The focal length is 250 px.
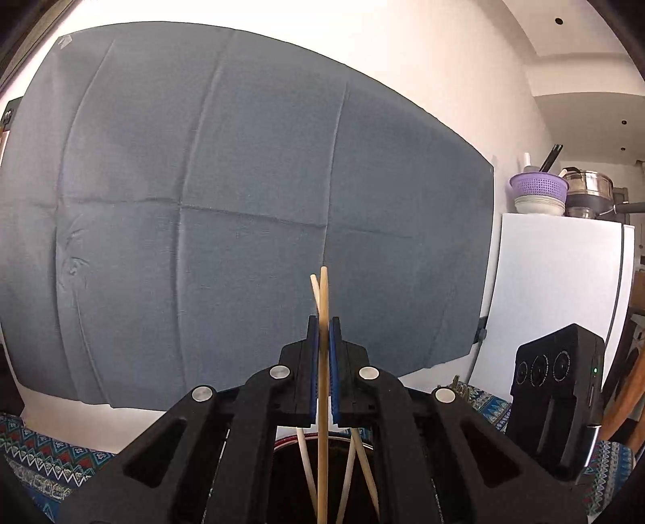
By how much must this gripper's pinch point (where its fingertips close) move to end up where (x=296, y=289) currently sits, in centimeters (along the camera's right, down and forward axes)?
(-3.6, 0.4, 22.2)

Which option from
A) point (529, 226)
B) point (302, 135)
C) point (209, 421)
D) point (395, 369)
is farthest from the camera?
point (529, 226)

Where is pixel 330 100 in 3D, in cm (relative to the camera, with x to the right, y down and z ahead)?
(1.4, -25.8, 33.7)

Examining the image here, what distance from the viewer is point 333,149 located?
0.354 m

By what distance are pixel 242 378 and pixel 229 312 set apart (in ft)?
0.359

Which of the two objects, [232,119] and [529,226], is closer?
[232,119]

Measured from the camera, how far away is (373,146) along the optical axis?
1.272 ft

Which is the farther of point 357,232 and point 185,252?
point 357,232

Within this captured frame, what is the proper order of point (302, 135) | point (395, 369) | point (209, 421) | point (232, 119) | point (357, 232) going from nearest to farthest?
point (209, 421) → point (232, 119) → point (302, 135) → point (357, 232) → point (395, 369)

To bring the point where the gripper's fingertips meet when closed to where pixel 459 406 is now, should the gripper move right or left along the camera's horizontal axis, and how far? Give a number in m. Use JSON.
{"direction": "right", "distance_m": 0.044}

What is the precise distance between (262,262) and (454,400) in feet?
0.959

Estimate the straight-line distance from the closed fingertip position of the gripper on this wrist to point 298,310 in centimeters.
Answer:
23.4

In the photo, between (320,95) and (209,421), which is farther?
(320,95)

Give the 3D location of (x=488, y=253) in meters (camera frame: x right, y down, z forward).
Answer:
(0.519, -0.027, 0.649)

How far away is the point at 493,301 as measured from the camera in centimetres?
68.5

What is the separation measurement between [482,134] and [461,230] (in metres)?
0.351

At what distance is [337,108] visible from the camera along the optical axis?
346 millimetres

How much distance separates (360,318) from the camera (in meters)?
0.418

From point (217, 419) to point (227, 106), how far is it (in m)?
0.346

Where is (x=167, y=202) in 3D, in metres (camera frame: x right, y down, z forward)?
(-0.189, -0.073, 0.255)

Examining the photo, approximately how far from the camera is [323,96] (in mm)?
330

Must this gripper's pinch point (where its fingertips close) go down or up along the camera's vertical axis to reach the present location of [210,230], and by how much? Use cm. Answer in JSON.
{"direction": "up", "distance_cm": 7.4}

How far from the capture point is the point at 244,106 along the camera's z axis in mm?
281

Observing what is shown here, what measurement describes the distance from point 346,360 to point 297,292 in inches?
10.55

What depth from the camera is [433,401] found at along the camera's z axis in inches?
2.51

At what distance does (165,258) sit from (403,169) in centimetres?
41.9

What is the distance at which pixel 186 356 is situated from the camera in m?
0.288
